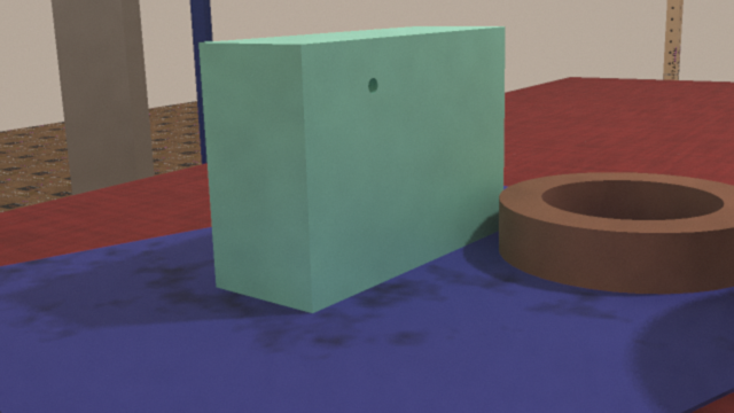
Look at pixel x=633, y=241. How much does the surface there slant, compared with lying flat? 90°
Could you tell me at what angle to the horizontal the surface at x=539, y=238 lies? 90°
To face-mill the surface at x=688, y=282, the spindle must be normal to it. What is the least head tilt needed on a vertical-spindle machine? 90°
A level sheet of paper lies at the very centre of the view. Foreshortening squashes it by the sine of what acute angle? 14°
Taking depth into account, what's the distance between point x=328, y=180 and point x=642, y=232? 0.119 metres
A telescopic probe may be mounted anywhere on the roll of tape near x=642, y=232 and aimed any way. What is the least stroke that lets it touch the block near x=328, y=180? 0.008 metres
